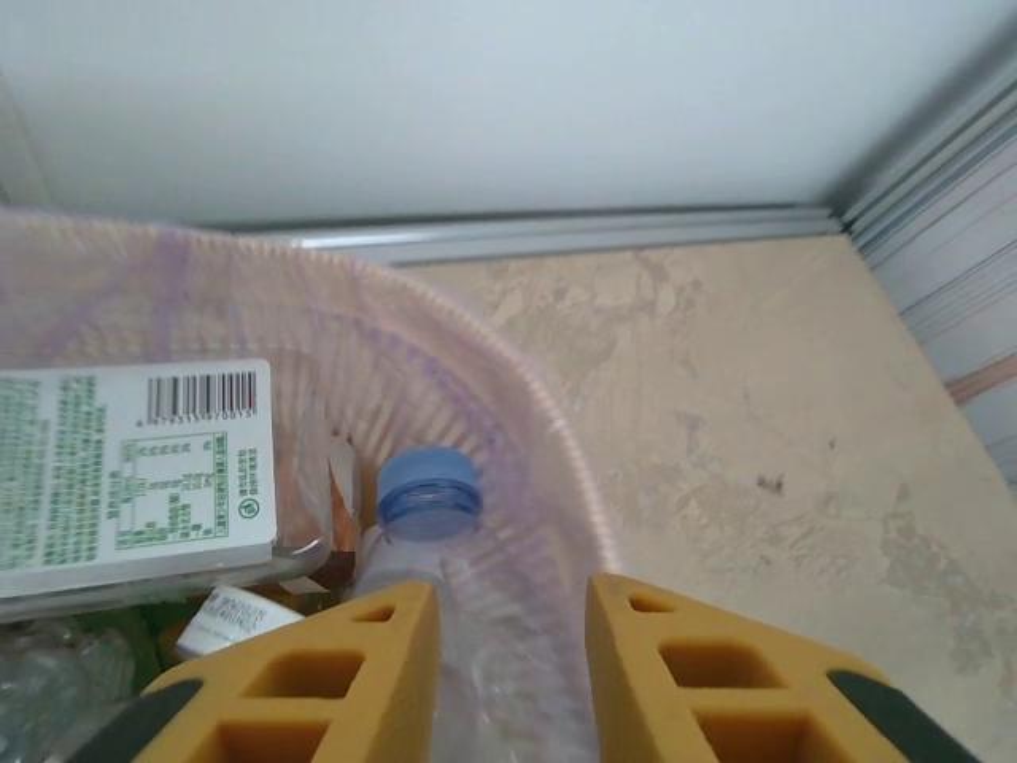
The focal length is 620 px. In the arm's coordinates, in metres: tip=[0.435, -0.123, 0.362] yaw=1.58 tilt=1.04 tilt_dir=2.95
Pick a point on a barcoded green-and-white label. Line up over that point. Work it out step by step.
Barcoded green-and-white label: pixel (135, 477)
Where the gripper would land: (320, 714)
Error right in the image ≈ -0.072 m
Error up in the image ≈ 0.037 m
Image right, in the arm's axes = (cos(yaw), sin(yaw)) = (cos(1.58), sin(1.58)) = (-0.009, 1.000)
Image up, in the arm's axes = (-sin(yaw), cos(yaw)) = (-1.000, -0.009)
Move = error right × image right + error up × image up = -0.072 × (-0.009, 1.000) + 0.037 × (-1.000, -0.009) = (-0.036, -0.072) m
New position = tip + move = (0.435, -0.123) + (-0.036, -0.072) = (0.399, -0.195) m
Length of the move = √((-0.036)² + (-0.072)²) = 0.080 m
Lined up before moving (within 0.02 m)? 0.080 ≥ 0.02, so no
